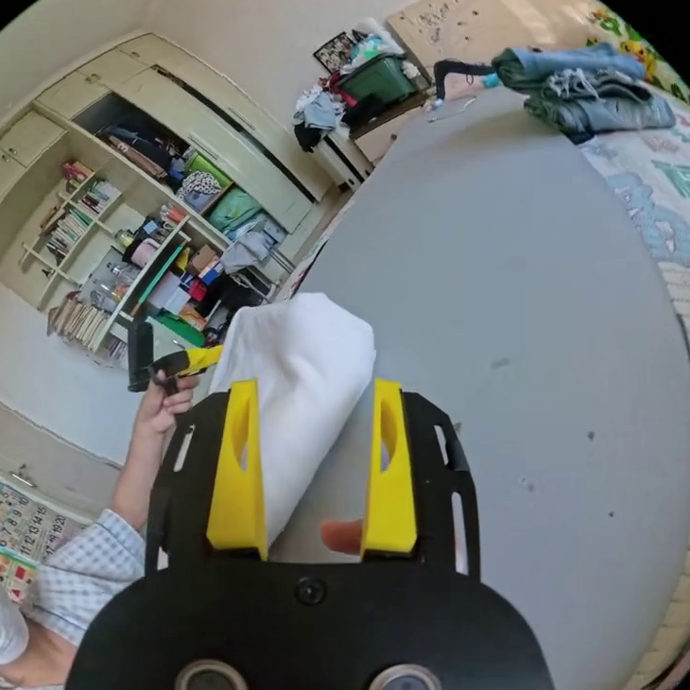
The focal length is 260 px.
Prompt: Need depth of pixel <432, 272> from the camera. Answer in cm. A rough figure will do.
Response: I'd say 27 centimeters.

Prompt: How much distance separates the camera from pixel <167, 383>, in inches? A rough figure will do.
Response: The camera is 14 inches from pixel <167, 383>.

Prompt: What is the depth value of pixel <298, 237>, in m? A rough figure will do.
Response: 2.42 meters, roughly.

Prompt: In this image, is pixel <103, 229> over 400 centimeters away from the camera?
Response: No.

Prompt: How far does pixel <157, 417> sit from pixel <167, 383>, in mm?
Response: approx 65 millimeters

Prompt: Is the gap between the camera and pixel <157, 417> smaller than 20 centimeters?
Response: No.

